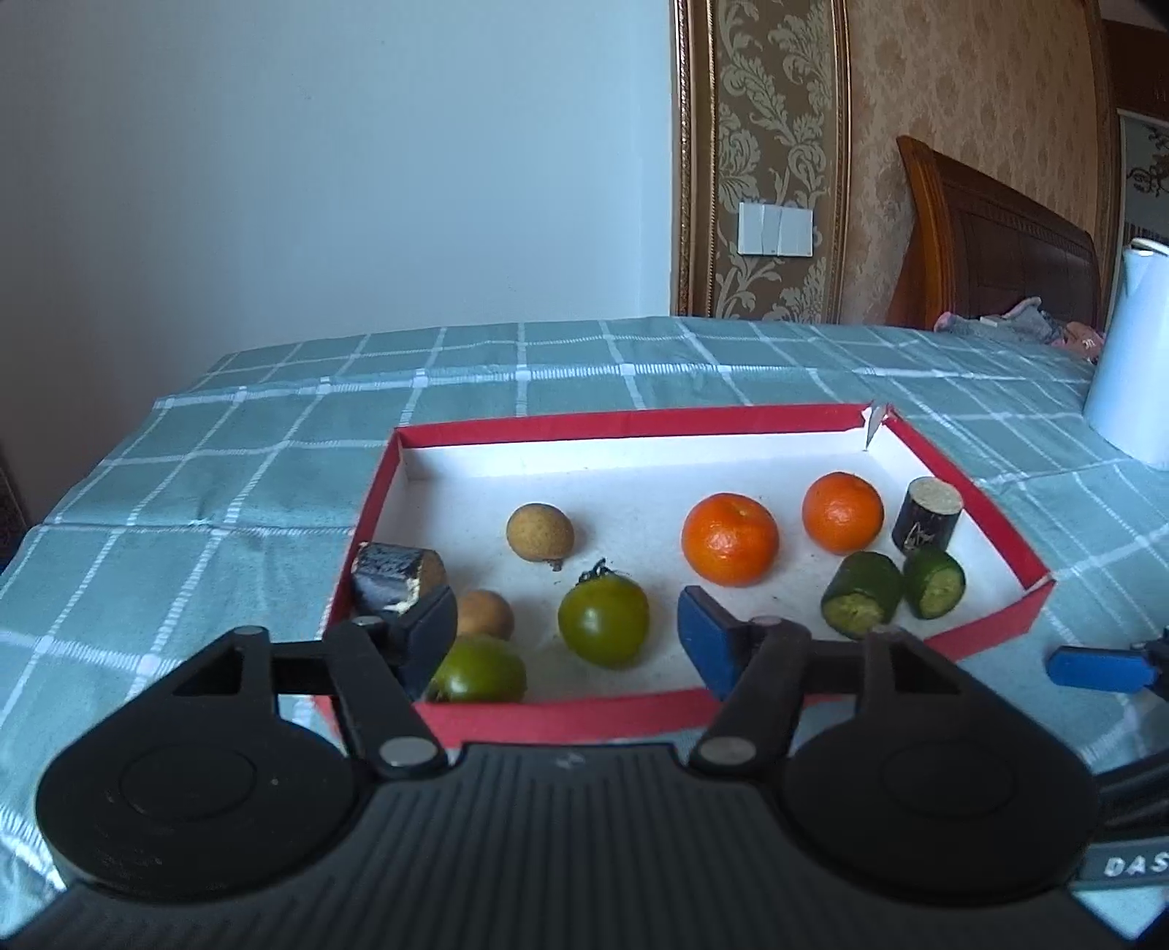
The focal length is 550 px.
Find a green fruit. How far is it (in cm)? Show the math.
Position in the image: (603, 618)
Opposite edges: (580, 655), (632, 580)
Apparent size = sqrt((632 - 580)^2 + (655 - 580)^2) = 91 px
Actual size: about 3.4 cm
Distance from the camera = focal length * actual size / apparent size = 550 * 3.4 / 91 = 20.5 cm
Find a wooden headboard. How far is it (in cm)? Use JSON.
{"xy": [984, 245], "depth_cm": 99.4}
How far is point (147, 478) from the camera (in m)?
0.325
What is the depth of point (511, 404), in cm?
41.9
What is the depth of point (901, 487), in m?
0.304
